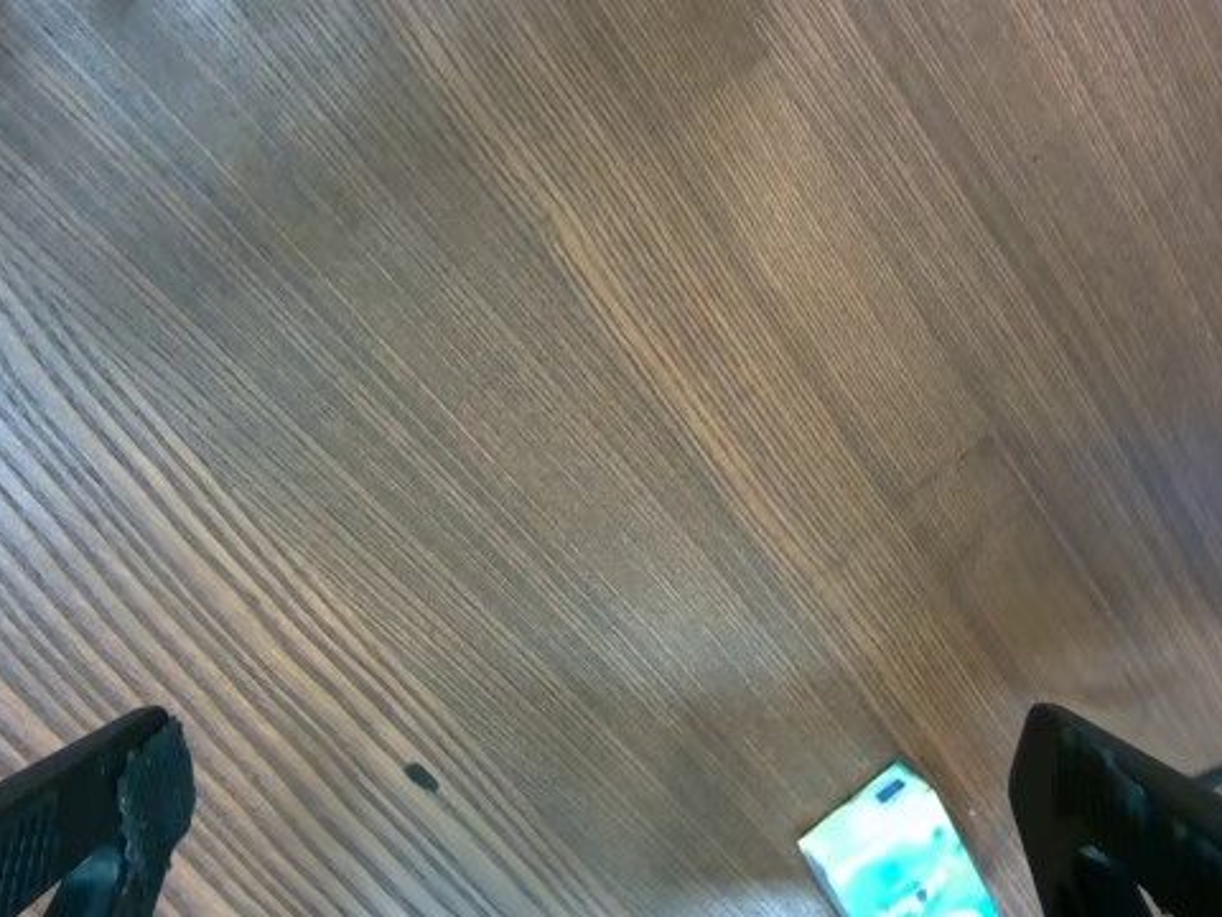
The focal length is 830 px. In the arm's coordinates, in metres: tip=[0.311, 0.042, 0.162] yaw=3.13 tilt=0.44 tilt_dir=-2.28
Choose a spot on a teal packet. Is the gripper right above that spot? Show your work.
Teal packet: at (887, 854)
Going straight down, the gripper lands at: (436, 501)
Offset right in the picture ≈ 0.163 m
Offset up in the picture ≈ -0.137 m
Picture right, in the arm's axes = (cos(yaw), sin(yaw)) = (cos(3.13), sin(3.13)) = (-1.000, 0.012)
Picture up, in the arm's axes = (-sin(yaw), cos(yaw)) = (-0.012, -1.000)
Move = offset right × picture right + offset up × picture up = 0.163 × (-1.000, 0.012) + (-0.137) × (-0.012, -1.000) = (-0.161, 0.139) m
Goal = tip + move = (0.311, 0.042) + (-0.161, 0.139) = (0.150, 0.181) m
Length of the move = √((-0.161)² + 0.139²) = 0.213 m
Lined up (within 0.02 m)? 0.213 ≥ 0.02, so no
